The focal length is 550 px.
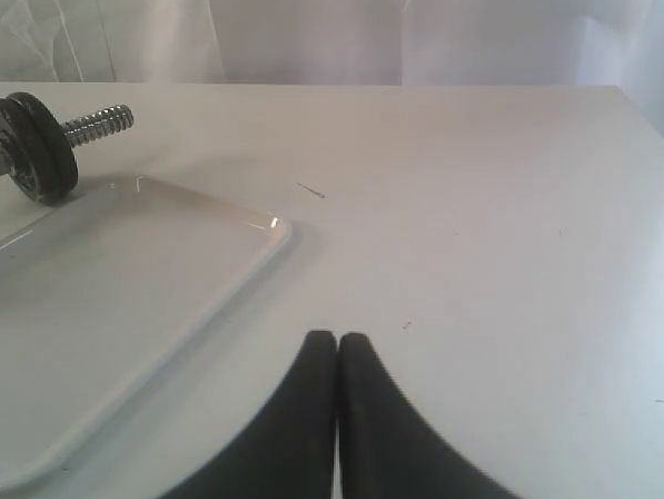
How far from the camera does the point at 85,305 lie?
0.375 m

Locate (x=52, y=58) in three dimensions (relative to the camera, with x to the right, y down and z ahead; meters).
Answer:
(-0.379, -0.260, 0.743)

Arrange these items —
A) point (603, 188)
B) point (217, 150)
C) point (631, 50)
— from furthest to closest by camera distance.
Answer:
1. point (631, 50)
2. point (217, 150)
3. point (603, 188)

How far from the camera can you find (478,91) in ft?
2.160

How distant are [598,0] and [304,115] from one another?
1.199 ft

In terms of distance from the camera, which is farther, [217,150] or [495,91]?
[495,91]

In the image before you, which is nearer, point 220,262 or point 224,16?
point 220,262

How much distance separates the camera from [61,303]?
0.378 m

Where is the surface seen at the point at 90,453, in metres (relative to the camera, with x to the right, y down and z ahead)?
(-0.122, 0.103, 0.286)

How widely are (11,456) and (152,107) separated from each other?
47.4 centimetres

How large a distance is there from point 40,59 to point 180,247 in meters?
0.500

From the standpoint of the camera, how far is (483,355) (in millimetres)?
324

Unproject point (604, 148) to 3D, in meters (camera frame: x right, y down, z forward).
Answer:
(0.261, -0.097, 0.524)

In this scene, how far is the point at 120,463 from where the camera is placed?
0.281m

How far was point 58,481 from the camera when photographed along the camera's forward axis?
27.5 cm

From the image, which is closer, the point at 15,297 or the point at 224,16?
the point at 15,297

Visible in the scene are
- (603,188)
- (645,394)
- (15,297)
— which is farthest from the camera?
(603,188)

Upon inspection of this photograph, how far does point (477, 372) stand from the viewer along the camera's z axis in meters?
0.315

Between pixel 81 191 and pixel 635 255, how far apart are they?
1.517 ft

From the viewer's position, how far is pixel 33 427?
0.984ft

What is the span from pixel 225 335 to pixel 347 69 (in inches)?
18.87

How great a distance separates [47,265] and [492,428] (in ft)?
1.072

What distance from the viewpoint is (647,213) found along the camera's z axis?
1.420ft
